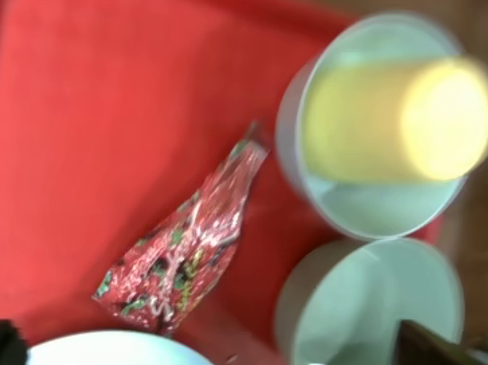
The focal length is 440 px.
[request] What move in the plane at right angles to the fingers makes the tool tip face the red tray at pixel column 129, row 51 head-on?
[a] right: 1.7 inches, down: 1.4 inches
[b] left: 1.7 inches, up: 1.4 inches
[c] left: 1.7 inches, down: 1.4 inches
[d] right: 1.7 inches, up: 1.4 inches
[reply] b
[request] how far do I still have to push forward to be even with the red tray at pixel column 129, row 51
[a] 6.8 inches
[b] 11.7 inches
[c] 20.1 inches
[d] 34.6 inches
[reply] a
